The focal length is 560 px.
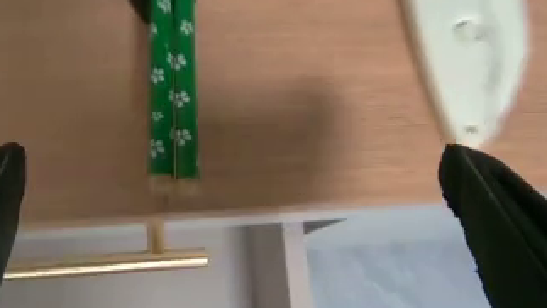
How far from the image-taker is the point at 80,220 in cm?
18.2

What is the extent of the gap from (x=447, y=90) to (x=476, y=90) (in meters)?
0.016

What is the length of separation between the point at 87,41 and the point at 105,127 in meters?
0.034

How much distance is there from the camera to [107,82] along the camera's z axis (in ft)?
0.648

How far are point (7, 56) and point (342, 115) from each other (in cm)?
12.5

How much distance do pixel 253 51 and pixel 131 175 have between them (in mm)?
67

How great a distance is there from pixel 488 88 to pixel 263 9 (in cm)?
9.4

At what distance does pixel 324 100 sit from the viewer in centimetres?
21.8

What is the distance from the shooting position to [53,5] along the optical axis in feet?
0.653

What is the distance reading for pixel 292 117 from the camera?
0.212m

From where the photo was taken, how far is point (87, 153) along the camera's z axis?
0.189 meters

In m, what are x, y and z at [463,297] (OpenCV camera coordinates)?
(0.338, 0.261, 1.056)

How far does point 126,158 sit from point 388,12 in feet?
0.399

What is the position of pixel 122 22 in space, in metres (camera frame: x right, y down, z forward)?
(-0.057, -0.049, 0.204)

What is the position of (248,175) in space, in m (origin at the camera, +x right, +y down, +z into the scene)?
(-0.010, 0.008, 0.202)

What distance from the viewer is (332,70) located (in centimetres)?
22.2

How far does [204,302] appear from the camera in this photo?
22.81 inches

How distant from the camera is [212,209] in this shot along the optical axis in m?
0.195
